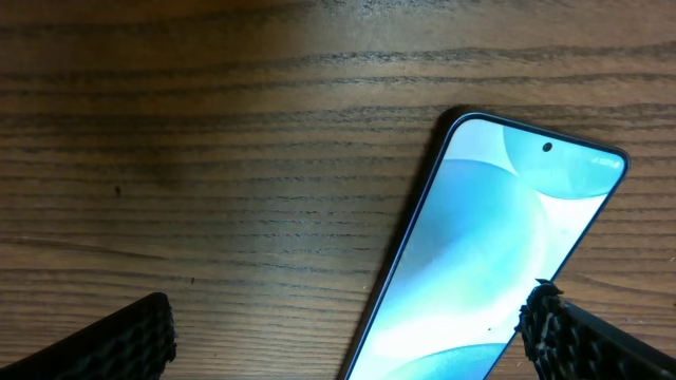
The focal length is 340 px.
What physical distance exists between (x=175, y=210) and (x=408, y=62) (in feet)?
0.305

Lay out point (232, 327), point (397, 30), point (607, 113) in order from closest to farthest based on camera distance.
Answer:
point (397, 30)
point (607, 113)
point (232, 327)

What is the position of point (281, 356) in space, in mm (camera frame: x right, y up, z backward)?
(-27, -78, -161)

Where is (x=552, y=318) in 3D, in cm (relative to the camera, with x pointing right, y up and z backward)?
(5.0, -3.0, -7.9)

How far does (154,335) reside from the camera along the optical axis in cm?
8.7

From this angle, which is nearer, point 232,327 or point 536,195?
point 536,195

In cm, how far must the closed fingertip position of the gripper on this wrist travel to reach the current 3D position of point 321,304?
5.6

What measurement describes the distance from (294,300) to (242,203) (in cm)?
5.1

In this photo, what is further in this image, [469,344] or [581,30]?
[469,344]

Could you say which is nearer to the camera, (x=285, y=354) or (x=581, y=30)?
(x=581, y=30)

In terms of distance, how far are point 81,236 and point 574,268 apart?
8.13 inches

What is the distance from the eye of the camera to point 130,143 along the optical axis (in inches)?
4.23

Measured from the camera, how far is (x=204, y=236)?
0.126m

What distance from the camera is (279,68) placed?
10.3 cm

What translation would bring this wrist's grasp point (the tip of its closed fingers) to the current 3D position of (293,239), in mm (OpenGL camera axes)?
(-17, 15, -36)

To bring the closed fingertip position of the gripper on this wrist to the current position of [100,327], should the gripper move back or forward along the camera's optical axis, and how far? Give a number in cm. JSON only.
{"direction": "back", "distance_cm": 2.4}

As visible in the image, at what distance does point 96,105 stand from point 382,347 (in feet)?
0.478

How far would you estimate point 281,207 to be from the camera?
0.410ft

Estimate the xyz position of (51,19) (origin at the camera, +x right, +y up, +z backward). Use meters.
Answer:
(-0.076, 0.046, -0.090)

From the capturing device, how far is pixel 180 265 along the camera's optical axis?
0.428ft

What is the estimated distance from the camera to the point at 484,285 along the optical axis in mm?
145

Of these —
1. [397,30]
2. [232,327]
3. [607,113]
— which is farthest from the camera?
[232,327]

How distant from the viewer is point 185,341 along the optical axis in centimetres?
14.8

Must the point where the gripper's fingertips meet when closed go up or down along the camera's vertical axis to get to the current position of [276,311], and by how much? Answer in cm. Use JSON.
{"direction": "down", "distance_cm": 1.8}

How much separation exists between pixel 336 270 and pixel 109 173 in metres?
0.089

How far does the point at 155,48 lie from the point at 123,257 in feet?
0.251

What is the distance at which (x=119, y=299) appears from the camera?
5.27 inches
